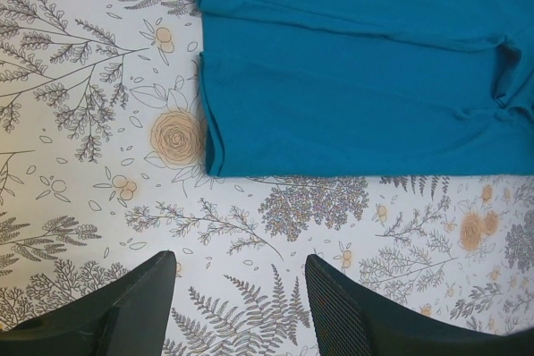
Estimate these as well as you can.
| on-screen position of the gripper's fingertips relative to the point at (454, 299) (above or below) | above |
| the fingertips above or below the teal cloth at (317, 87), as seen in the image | below |
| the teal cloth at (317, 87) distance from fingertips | 8.2in |
